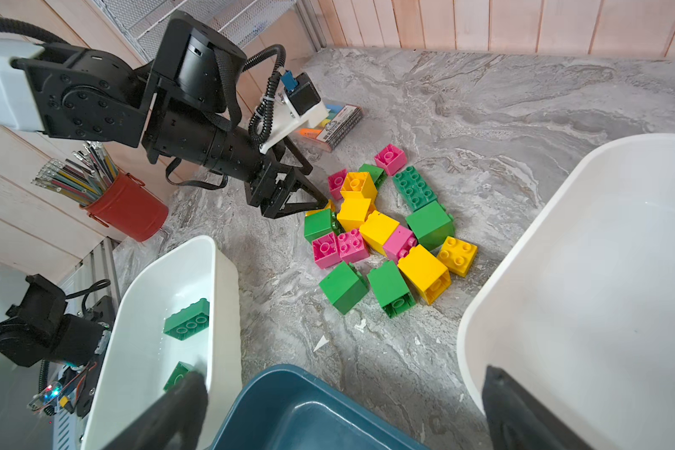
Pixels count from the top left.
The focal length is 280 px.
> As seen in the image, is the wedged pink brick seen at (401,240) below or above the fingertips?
The wedged pink brick seen at (401,240) appears above the fingertips in the image.
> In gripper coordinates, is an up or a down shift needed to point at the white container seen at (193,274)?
In the gripper's frame, the vertical direction toward the white container seen at (193,274) is down.
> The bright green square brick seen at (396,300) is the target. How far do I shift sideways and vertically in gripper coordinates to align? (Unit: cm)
In gripper coordinates, pointing the fingers straight at the bright green square brick seen at (396,300) calls for a shift of 5.6 cm to the right and 9.9 cm down.
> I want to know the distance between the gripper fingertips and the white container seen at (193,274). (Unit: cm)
About 41.0 cm.
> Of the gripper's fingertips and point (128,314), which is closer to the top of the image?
Point (128,314) is nearer the top of the image than the gripper's fingertips.
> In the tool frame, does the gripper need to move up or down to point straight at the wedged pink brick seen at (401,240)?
For pointing at the wedged pink brick seen at (401,240), the required vertical shift in the tool frame is down.
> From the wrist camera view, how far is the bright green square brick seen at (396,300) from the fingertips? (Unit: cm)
My estimate: 19.0 cm.
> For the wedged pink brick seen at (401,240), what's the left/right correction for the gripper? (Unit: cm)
For the wedged pink brick seen at (401,240): 6.7 cm to the right.
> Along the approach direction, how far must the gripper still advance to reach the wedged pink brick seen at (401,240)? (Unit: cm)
Approximately 20.1 cm.
